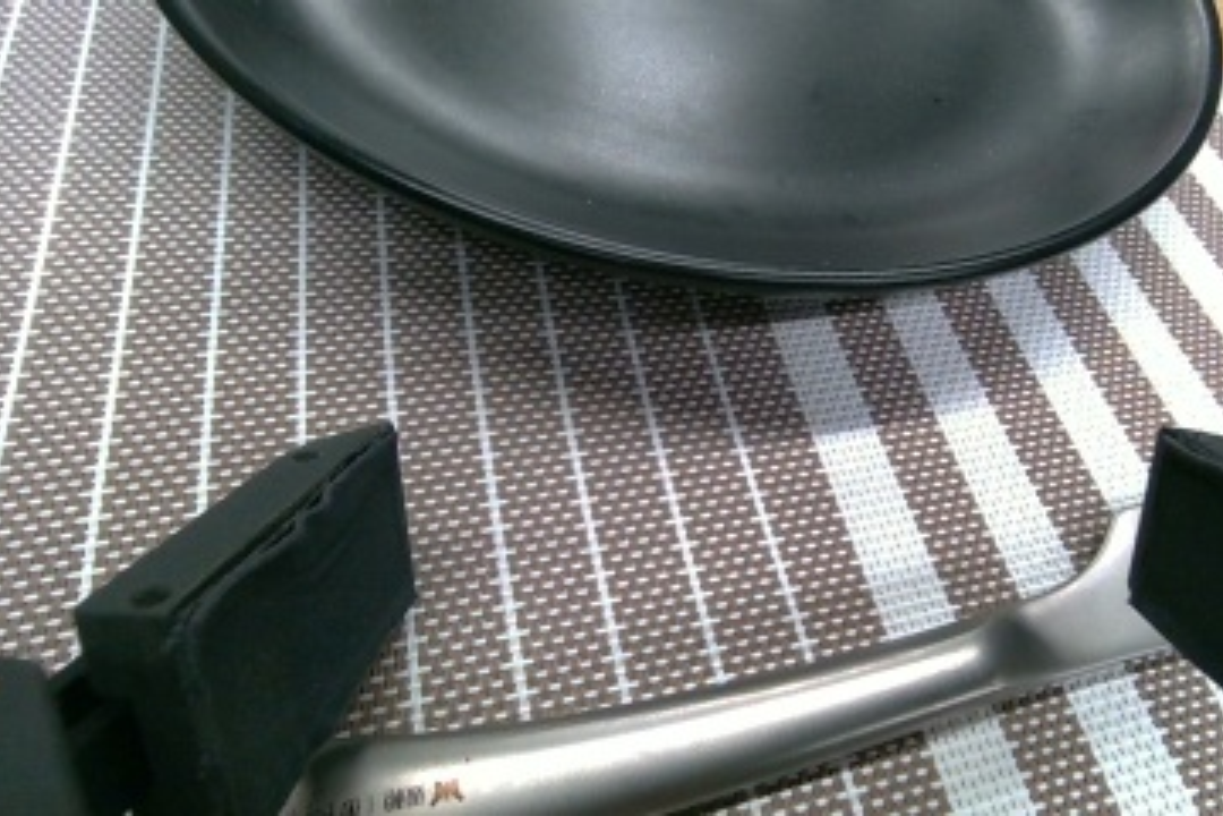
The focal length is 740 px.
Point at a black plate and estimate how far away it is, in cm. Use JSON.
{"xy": [796, 144], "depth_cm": 14.4}
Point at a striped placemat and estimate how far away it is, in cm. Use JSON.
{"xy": [735, 484], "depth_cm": 11.3}
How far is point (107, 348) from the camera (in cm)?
11.0
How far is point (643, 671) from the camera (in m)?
0.098
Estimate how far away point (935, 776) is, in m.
0.096
